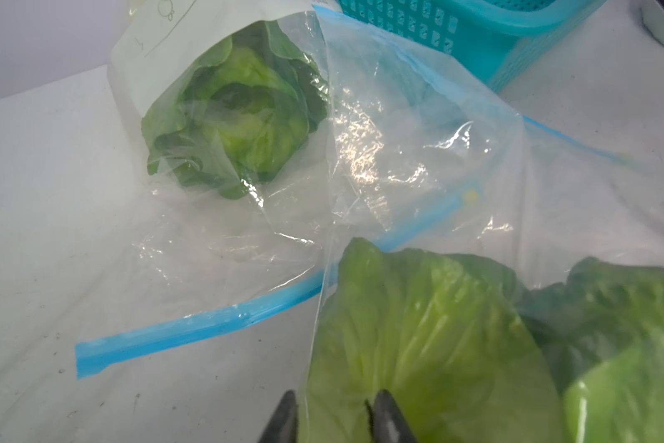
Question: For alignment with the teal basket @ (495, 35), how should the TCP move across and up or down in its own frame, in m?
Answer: 0.09 m to the right, 0.12 m up

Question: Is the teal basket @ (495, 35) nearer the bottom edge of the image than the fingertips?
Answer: no

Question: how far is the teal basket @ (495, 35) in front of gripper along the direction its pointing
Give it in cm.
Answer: 13 cm

